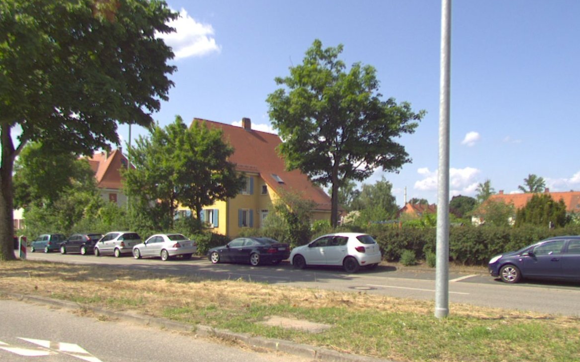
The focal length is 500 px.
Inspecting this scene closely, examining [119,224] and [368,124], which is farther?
[119,224]

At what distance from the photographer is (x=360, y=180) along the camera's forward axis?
25.1m

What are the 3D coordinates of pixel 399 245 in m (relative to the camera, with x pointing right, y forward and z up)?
(4.65, 21.27, -2.71)

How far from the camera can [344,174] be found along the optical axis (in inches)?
1003

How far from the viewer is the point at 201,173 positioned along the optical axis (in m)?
31.5

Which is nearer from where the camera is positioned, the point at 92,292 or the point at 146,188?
the point at 92,292

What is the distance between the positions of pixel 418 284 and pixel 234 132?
33.6m

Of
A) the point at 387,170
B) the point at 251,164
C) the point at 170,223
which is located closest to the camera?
the point at 387,170

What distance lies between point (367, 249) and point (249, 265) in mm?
5979

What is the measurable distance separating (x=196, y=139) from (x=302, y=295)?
22.4 metres

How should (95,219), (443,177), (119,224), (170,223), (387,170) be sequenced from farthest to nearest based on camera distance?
(95,219), (119,224), (170,223), (387,170), (443,177)

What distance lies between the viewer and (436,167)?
6966 mm

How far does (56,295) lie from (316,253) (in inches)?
491

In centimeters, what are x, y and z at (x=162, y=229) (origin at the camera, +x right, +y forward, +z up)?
(-849, 3264, -314)

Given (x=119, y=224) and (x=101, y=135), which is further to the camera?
(x=119, y=224)

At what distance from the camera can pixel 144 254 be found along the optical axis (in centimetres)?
2793

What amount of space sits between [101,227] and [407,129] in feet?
76.5

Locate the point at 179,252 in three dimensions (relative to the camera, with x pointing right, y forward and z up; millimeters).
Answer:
(-5969, 26406, -3753)

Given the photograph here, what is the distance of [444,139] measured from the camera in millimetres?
7008

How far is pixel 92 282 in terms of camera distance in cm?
1118

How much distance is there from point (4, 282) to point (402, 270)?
13984mm

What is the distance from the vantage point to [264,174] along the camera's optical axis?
142 feet

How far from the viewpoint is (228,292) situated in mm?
9671
